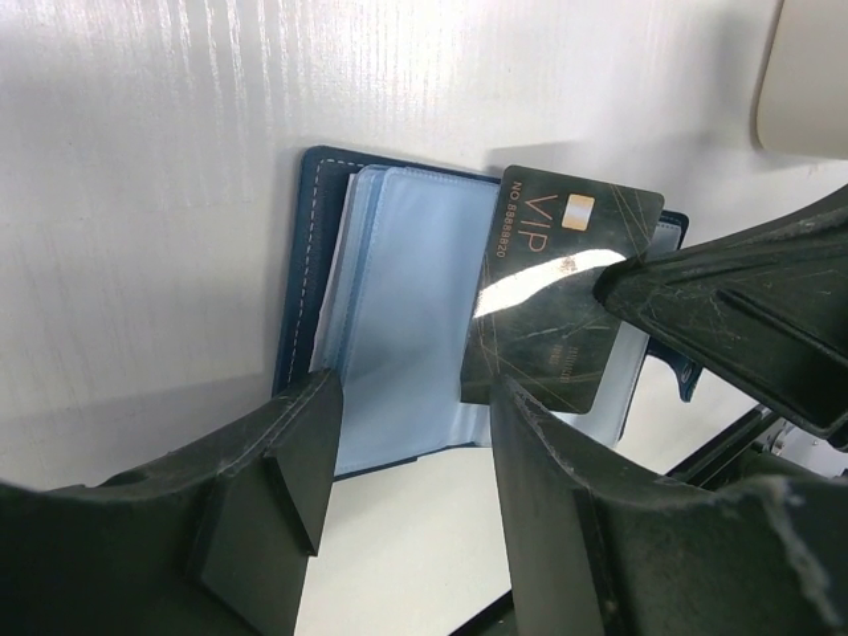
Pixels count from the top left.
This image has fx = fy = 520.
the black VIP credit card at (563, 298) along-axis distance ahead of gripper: 4.0 cm
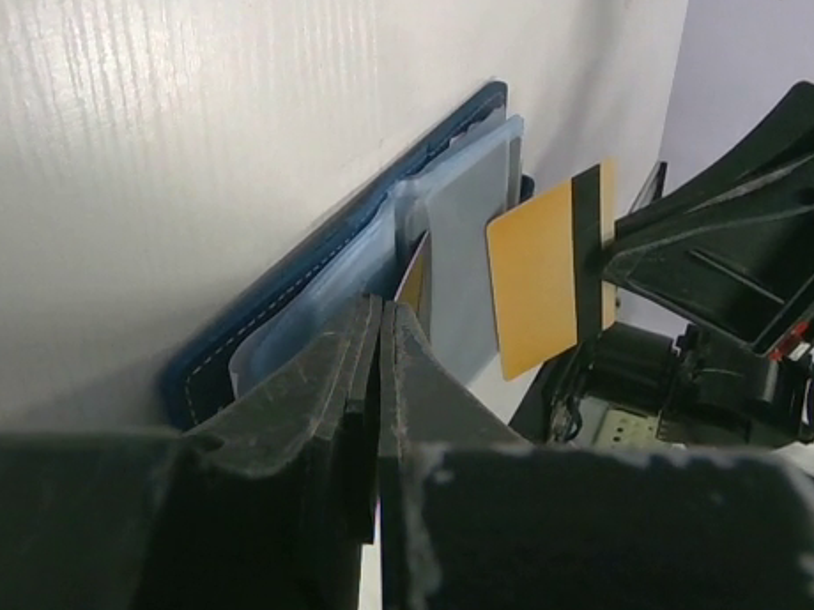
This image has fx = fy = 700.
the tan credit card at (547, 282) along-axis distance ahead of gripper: 6.4 cm
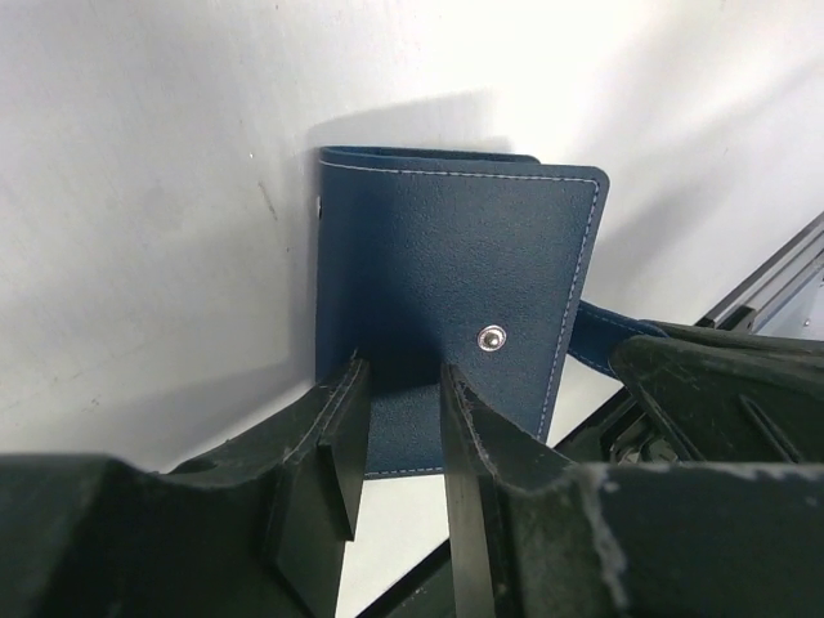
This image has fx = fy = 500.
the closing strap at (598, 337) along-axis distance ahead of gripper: 2.1 cm
